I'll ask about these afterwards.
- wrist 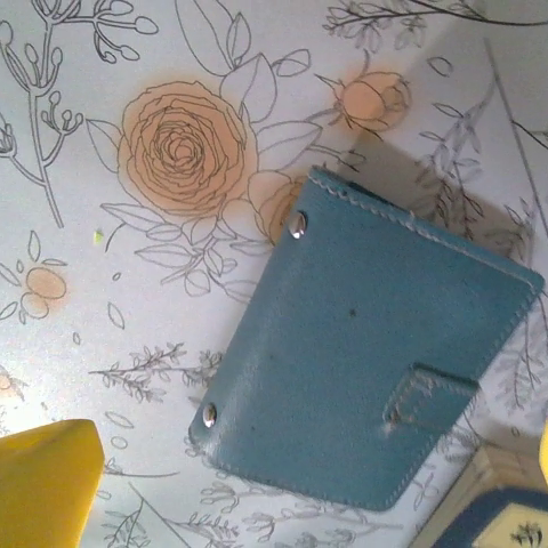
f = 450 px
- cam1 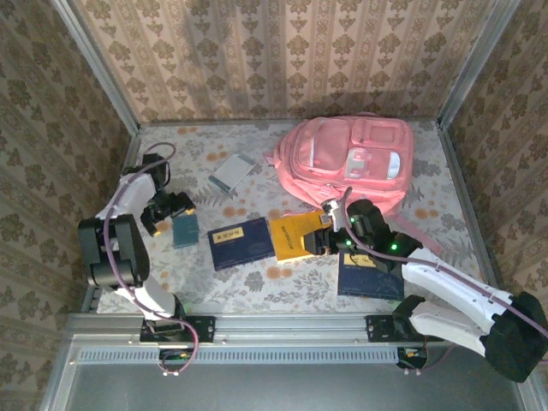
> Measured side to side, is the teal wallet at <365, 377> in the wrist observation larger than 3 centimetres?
Yes
